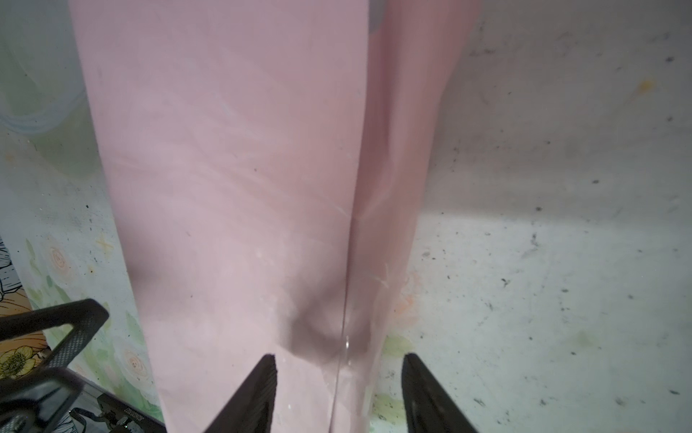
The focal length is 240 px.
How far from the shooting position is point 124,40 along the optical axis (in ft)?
0.271

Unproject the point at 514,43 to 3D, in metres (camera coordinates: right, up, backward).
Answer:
(0.078, 0.078, -0.108)

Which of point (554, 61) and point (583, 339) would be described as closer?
point (554, 61)

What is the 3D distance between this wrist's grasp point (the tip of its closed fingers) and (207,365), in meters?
0.079

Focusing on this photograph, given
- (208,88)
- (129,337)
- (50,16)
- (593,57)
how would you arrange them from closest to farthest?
(208,88) → (593,57) → (50,16) → (129,337)

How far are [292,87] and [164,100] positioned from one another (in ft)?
0.164

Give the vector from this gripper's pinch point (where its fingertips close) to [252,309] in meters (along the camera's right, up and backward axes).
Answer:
(-0.038, 0.018, -0.012)

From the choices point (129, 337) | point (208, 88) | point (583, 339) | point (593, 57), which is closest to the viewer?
point (208, 88)

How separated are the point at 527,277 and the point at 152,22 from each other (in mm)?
191

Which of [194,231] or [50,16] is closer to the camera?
[194,231]

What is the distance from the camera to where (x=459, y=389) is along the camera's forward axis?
0.166 meters

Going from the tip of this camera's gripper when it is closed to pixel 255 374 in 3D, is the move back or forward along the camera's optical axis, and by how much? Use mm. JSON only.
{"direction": "back", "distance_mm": 17}

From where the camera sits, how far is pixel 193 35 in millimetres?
73

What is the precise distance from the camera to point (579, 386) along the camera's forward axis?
0.137 meters

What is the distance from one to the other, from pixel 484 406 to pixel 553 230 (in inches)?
4.68

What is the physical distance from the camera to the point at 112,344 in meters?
0.359

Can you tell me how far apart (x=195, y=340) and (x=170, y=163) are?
0.085 m

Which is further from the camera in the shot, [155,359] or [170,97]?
[155,359]

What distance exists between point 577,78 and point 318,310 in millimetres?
143

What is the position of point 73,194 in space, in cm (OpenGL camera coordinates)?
(-30.9, 3.9, -28.1)

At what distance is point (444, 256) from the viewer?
0.145 meters

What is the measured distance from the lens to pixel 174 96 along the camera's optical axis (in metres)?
0.083

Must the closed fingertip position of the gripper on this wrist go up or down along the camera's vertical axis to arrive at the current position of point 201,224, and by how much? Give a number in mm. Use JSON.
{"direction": "up", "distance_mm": 53}

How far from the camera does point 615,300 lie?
12.0 cm

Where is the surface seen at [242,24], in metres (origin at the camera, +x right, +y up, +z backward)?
(-0.027, 0.054, -0.068)

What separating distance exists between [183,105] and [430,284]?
5.87 inches

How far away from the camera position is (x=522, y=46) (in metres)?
0.107
